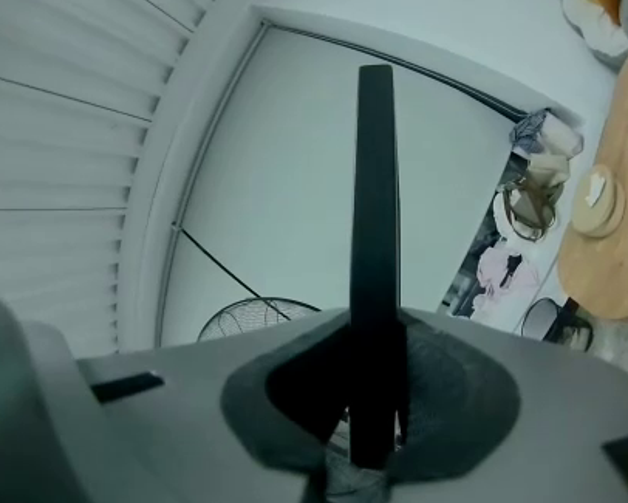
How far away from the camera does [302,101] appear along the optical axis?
1267 millimetres

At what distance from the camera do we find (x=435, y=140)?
101.8 centimetres

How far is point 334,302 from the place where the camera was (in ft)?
4.577

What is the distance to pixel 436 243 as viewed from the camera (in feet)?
3.661

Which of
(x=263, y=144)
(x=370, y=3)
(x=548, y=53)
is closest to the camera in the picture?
(x=548, y=53)

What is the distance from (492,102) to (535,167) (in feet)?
1.636

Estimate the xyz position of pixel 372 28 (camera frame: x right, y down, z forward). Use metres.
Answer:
(0.236, -1.137, 0.836)

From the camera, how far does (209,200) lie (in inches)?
66.34

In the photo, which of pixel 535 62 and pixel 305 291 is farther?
pixel 305 291

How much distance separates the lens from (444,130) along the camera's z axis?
0.989m

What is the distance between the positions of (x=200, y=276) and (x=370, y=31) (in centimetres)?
201.3

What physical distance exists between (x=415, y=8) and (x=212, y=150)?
5.276 ft

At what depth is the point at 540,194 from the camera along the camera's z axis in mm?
696

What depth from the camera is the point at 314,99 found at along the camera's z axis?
1235mm

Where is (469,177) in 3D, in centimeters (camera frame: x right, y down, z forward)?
(79.8, -36.2, 98.7)

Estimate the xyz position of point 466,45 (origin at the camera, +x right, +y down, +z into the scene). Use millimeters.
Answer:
(664, -936, 648)

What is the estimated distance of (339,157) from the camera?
48.56 inches

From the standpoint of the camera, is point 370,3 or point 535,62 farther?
point 370,3

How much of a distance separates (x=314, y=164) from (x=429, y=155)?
65.5 centimetres

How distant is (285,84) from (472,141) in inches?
48.23

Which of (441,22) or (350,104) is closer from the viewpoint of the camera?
(441,22)

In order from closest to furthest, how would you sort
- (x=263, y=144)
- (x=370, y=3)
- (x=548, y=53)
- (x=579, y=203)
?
(x=579, y=203) → (x=548, y=53) → (x=370, y=3) → (x=263, y=144)

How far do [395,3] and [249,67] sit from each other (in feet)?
3.625
